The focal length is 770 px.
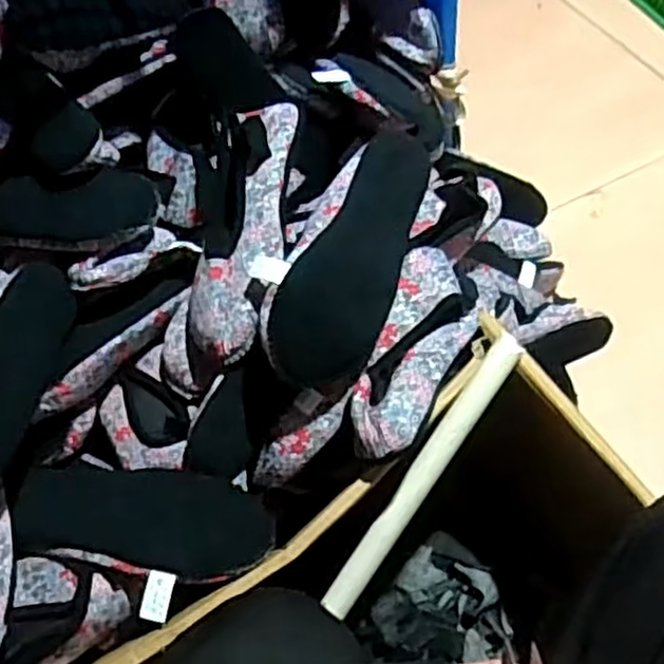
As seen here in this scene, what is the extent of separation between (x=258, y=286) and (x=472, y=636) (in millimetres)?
406

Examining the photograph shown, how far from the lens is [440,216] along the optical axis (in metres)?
0.764

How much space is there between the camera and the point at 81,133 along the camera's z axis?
2.303 ft

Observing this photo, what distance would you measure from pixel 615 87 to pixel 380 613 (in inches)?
42.35

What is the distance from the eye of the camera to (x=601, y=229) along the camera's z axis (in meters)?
1.125

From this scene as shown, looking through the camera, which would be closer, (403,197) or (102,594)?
(102,594)

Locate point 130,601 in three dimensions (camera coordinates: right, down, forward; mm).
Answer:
(-162, 216, 622)

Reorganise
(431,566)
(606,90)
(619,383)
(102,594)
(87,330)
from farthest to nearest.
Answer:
(606,90)
(619,383)
(431,566)
(87,330)
(102,594)

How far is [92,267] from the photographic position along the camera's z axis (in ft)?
2.257

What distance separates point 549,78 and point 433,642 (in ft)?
3.669

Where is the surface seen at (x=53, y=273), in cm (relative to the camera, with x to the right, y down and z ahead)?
(-24.8, -5.2, 68.6)

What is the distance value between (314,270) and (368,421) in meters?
0.132

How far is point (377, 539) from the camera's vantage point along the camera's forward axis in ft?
2.107

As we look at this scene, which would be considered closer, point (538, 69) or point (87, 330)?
point (87, 330)

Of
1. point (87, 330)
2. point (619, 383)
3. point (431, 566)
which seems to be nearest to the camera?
point (87, 330)

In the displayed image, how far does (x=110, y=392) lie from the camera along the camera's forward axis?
722 mm

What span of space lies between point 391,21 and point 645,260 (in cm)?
49.3

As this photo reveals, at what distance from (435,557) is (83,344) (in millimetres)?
413

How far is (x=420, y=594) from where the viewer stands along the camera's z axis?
76.4 cm

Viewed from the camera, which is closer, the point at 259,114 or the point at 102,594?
the point at 102,594

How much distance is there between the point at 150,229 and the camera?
2.338 ft

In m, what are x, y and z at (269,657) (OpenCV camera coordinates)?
(-0.036, 0.188, 0.448)

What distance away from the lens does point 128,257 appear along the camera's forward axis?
2.288 ft
